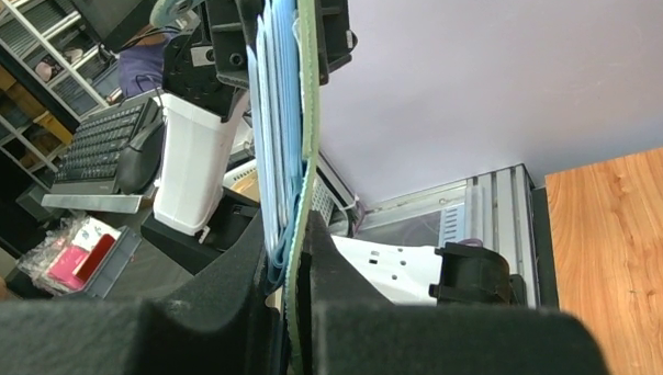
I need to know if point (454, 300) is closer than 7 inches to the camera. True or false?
False
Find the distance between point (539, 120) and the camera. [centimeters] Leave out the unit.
67.8
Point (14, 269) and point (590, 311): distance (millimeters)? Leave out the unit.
4067
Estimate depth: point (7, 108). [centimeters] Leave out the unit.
384.5
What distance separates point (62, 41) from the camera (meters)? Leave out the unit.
3.883
